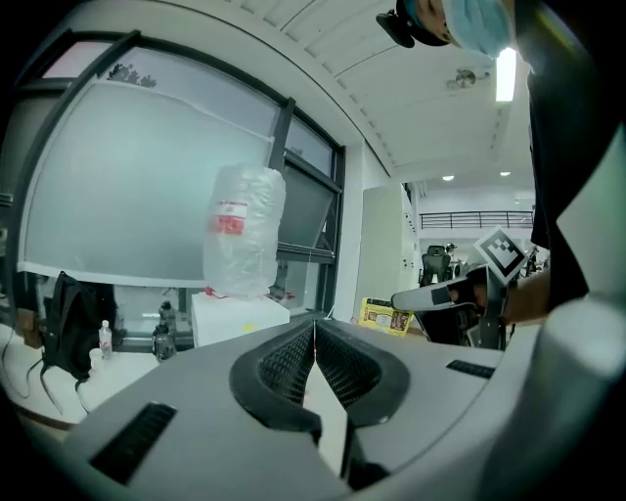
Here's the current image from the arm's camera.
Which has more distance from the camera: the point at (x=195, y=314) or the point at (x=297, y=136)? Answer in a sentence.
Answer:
Of the point at (x=297, y=136) and the point at (x=195, y=314), the one sitting further away is the point at (x=297, y=136).
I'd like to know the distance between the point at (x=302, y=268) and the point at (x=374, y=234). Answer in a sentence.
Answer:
The point at (x=302, y=268) and the point at (x=374, y=234) sit about 3.0 feet from each other.
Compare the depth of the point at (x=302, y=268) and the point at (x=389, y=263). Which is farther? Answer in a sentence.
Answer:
Comparing the point at (x=389, y=263) and the point at (x=302, y=268), the more distant object is the point at (x=302, y=268).
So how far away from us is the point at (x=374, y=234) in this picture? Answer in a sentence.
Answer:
Relative to the camera, the point at (x=374, y=234) sits at a depth of 4.9 feet.
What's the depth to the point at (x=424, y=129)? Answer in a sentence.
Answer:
The point at (x=424, y=129) appears at a camera distance of 5.4 feet.
